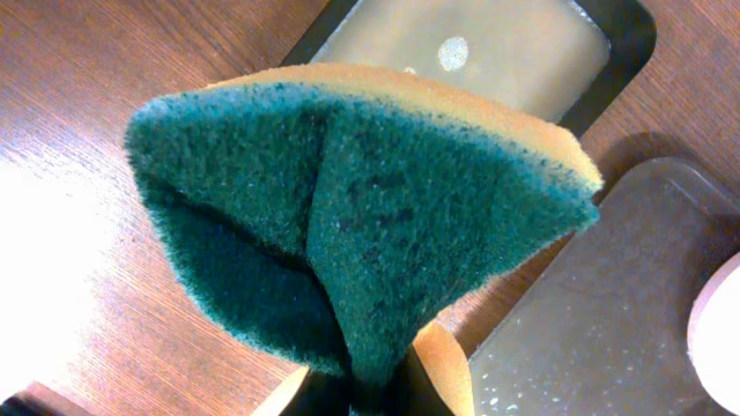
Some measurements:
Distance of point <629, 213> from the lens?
approx. 311 mm

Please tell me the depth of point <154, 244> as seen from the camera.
approx. 299 mm

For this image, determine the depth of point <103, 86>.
approx. 278 mm

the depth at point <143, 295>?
approx. 305 mm

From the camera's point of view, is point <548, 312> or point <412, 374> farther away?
point <548, 312>

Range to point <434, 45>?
approx. 282 mm

